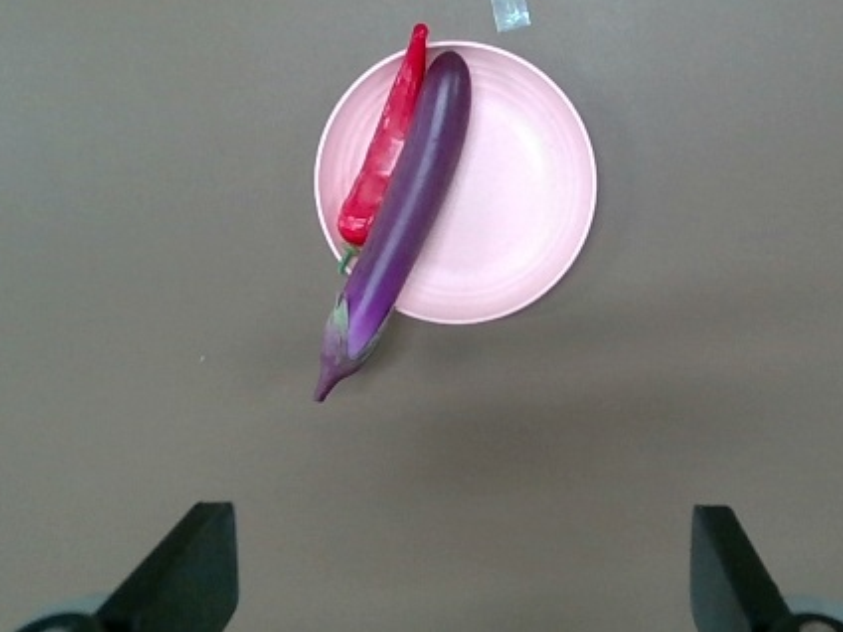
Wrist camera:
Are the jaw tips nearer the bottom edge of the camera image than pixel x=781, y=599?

No.

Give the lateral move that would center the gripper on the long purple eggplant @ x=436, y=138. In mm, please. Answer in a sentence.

The side-to-side move that centers the gripper on the long purple eggplant is 43 mm to the left.

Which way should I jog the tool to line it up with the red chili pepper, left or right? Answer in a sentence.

Aligning the TCP with the red chili pepper requires a shift to the left.

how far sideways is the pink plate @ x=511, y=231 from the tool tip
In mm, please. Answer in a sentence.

Lining my fingers up with the pink plate takes a sideways move of 7 mm to the right.

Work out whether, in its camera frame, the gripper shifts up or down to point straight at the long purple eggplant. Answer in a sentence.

In the camera picture, the jaws need to travel toward the long purple eggplant by going up.

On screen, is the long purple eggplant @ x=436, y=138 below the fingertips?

No.

